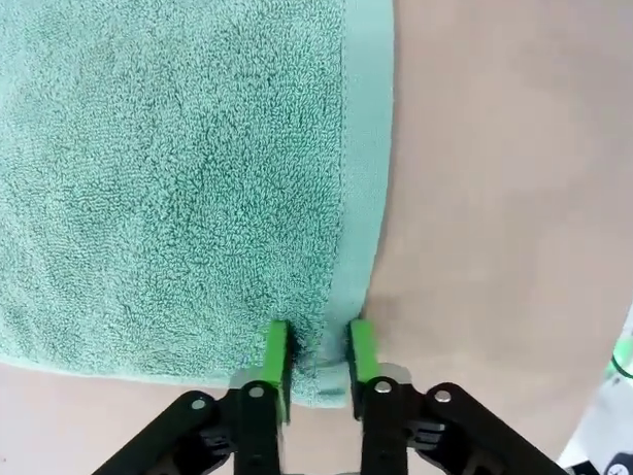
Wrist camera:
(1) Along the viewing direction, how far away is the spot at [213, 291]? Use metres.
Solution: The camera is 0.147 metres from the spot at [213, 291].
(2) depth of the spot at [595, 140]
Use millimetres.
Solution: About 124 millimetres from the camera.
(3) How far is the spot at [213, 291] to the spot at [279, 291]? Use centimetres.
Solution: Estimated: 2.7 centimetres.
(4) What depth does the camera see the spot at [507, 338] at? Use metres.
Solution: I'd estimate 0.156 metres.
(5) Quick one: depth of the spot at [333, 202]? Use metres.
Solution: Roughly 0.134 metres.
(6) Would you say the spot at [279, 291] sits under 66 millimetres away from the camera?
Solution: No.
